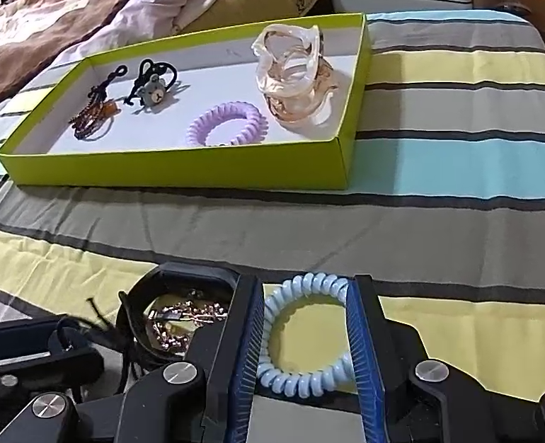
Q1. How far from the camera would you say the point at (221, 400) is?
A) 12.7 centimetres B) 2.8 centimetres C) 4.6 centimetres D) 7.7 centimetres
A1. D

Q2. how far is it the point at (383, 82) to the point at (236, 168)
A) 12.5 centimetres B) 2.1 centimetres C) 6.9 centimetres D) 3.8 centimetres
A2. A

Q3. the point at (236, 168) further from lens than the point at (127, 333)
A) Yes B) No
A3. A

